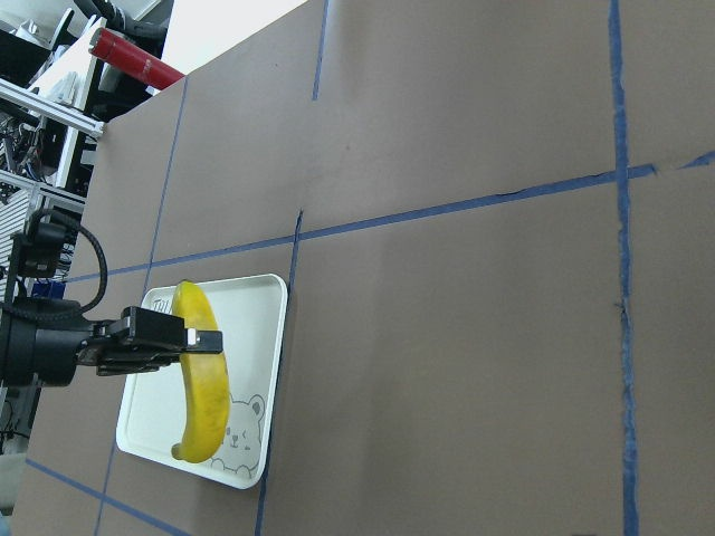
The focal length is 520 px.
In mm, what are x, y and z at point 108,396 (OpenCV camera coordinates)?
(-447, 234, 922)

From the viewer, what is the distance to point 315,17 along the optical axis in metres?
0.788

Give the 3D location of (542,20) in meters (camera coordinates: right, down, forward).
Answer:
(0.183, -0.246, 0.515)

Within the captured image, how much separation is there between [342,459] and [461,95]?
0.411 m

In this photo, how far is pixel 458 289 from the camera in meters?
0.503

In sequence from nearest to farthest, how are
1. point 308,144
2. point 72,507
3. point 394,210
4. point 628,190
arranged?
point 628,190 < point 394,210 < point 308,144 < point 72,507

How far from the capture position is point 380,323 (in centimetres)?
55.7

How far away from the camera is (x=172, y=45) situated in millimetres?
1354

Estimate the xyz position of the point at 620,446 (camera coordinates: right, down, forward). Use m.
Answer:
(0.192, 0.132, 0.378)

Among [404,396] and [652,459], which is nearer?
[652,459]

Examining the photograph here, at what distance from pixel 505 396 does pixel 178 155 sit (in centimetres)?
78.4

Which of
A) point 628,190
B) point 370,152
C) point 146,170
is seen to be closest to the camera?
point 628,190

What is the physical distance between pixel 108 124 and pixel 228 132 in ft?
1.902

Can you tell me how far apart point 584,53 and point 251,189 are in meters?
0.492

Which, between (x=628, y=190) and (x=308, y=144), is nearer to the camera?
(x=628, y=190)

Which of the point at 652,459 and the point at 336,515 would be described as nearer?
the point at 652,459

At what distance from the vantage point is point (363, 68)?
0.683m

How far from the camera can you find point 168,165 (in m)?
1.001

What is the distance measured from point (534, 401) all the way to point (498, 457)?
2.25 inches

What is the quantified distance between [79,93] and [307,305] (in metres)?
1.711

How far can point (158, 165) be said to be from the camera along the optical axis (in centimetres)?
103.2

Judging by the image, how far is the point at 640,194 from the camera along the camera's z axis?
41.3 cm

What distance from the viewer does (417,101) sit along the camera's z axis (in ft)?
1.977
